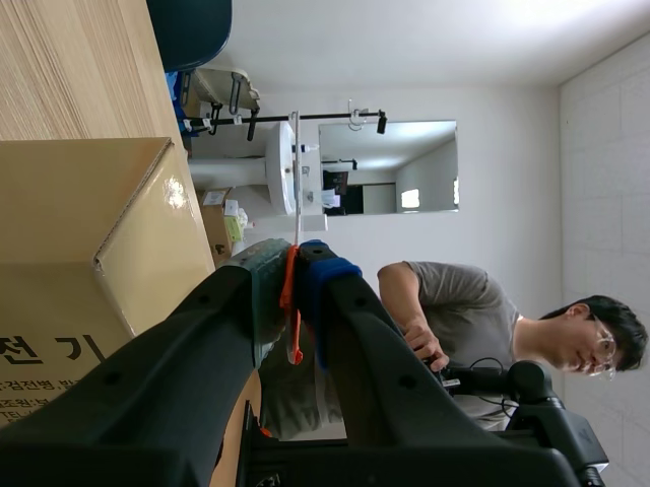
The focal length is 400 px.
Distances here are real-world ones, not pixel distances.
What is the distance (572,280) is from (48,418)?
289.9 cm

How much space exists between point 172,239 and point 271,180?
2187 millimetres

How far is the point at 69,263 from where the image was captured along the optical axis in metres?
0.138

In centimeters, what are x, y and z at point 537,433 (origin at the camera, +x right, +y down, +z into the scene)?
(45.2, 42.2, 85.8)

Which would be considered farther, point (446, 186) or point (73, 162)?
point (446, 186)

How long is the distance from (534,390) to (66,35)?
106.3 cm

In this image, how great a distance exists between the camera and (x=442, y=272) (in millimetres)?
1024

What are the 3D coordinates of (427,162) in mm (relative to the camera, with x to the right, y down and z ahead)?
(718, -588, 2970)

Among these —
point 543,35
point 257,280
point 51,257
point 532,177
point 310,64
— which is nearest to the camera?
point 257,280

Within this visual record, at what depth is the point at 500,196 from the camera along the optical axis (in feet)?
8.419

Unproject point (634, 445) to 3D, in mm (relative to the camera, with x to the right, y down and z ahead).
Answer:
(1629, 1102, 2105)

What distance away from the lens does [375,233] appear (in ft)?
8.660

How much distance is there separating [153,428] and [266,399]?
1.090 meters

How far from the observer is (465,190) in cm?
257.9

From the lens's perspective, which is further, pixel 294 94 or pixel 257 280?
pixel 294 94

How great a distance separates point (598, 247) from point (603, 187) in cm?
34.1

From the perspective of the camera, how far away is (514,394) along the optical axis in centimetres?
95.9

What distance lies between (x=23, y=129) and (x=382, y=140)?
270.0 cm

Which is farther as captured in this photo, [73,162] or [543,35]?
[543,35]

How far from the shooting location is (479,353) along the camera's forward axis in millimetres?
1027

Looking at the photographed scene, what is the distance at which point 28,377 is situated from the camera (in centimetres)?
17.9

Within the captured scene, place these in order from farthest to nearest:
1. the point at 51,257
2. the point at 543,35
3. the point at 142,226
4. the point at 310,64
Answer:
the point at 310,64 → the point at 543,35 → the point at 142,226 → the point at 51,257

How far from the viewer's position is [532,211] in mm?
2559
